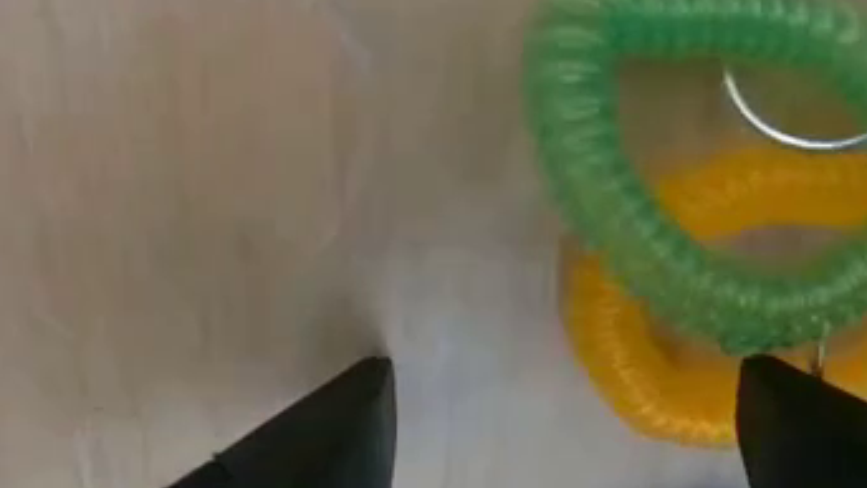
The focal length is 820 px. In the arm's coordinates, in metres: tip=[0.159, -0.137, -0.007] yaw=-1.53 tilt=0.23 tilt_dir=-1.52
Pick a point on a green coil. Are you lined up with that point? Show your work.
Green coil: at (744, 145)
Going straight down, the gripper lands at: (557, 385)
Error right in the picture ≈ 0.024 m
Error up in the picture ≈ 0.032 m
Picture right, in the arm's axes = (cos(yaw), sin(yaw)) = (cos(-1.53), sin(-1.53)) = (0.041, -0.999)
Picture up, in the arm's axes = (-sin(yaw), cos(yaw)) = (0.999, 0.041)
Move = error right × picture right + error up × picture up = 0.024 × (0.041, -0.999) + 0.032 × (0.999, 0.041) = (0.033, -0.023) m
Target = tip + move = (0.159, -0.137) + (0.033, -0.023) = (0.192, -0.160) m
Distance to move = √(0.033² + (-0.023)²) = 0.040 m
Lined up (within 0.02 m)? 0.040 ≥ 0.02, so no
